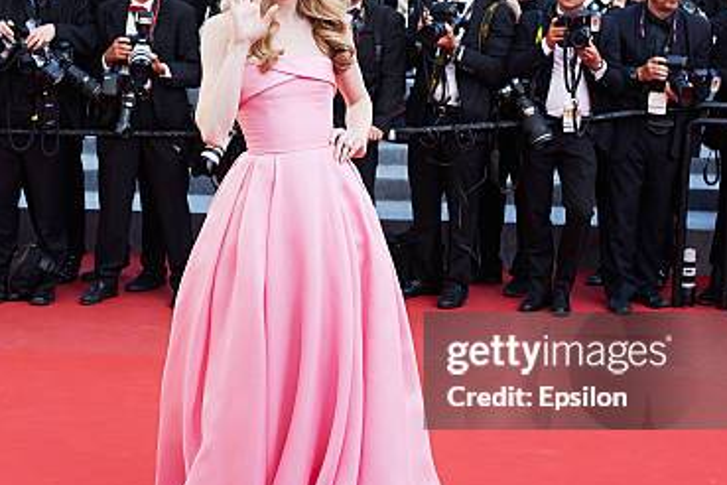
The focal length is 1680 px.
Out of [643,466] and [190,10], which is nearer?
[643,466]

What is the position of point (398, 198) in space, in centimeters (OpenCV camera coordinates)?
(21, -26, 986)

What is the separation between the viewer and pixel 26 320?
25.5ft

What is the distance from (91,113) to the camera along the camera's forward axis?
27.4 feet

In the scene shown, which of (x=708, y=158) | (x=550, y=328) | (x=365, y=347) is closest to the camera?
(x=365, y=347)

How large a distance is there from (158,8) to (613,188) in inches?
95.2

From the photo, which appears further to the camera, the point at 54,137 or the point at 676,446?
the point at 54,137

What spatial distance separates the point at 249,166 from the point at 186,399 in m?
0.66

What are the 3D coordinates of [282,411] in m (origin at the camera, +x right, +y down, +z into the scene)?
(-0.22, 0.45, 4.48)

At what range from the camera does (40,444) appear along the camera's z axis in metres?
5.80

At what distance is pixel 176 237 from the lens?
8297 millimetres

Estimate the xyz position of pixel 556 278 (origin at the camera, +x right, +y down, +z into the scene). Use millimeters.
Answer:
(940, 178, 8226)

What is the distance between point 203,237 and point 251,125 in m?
0.34

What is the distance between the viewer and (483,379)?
689 centimetres

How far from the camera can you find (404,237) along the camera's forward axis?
28.1 ft

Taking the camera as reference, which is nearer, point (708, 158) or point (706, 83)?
point (706, 83)

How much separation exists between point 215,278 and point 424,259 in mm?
3972

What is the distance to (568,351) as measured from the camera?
25.0 ft

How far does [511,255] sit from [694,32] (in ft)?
5.36

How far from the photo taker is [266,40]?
4493 mm

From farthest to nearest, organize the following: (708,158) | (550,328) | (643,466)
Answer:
(708,158)
(550,328)
(643,466)

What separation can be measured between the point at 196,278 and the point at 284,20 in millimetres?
748

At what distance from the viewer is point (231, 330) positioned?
4.46m
